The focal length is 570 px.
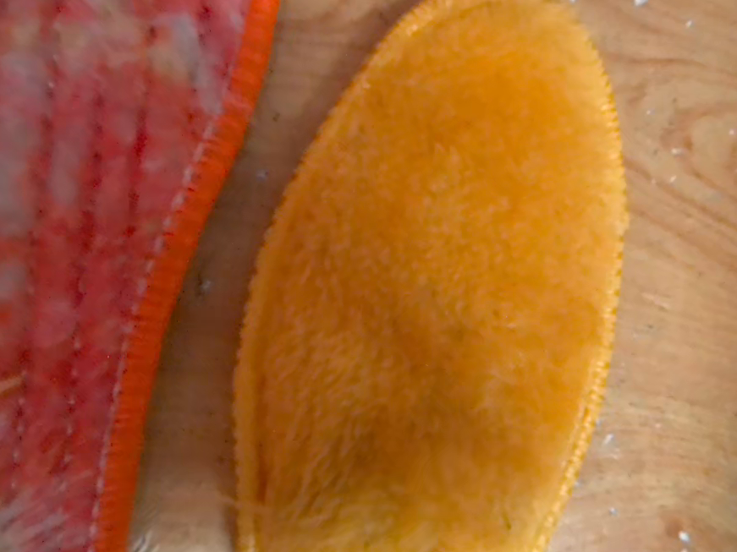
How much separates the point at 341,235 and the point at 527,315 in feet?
0.15

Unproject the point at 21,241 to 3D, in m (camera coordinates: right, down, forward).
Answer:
(-0.062, -0.006, 0.104)

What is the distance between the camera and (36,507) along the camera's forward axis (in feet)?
0.35

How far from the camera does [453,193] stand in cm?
12.1

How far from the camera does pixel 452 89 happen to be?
0.397 feet

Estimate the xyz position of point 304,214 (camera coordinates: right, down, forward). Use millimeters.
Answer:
(-13, -12, 118)

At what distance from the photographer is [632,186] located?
0.444 feet

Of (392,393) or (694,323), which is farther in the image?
(694,323)

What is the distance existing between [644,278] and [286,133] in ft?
0.30

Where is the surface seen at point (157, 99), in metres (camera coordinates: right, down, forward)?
(-0.038, -0.030, 0.105)

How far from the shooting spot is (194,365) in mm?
115

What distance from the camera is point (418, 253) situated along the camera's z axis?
12.0cm

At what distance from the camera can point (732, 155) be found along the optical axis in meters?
0.14

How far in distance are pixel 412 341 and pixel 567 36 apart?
0.233 feet

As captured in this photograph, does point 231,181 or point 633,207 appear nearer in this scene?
point 231,181

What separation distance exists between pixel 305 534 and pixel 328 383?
0.03m

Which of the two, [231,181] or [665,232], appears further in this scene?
[665,232]

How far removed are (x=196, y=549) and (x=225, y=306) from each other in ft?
0.15

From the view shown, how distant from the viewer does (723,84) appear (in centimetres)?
14.0

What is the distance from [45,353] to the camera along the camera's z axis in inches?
4.11

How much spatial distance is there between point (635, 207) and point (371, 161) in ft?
0.22
